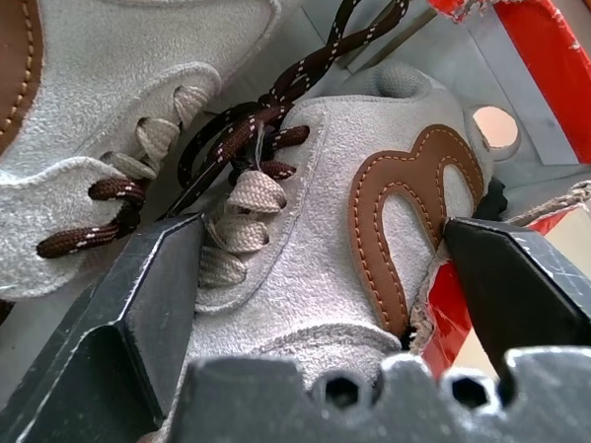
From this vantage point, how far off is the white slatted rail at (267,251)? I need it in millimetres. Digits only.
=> Can't see any white slatted rail
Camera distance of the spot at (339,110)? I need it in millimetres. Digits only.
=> 107
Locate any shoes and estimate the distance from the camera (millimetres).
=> (331,249), 96mm
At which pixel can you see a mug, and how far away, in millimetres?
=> No mug in this image
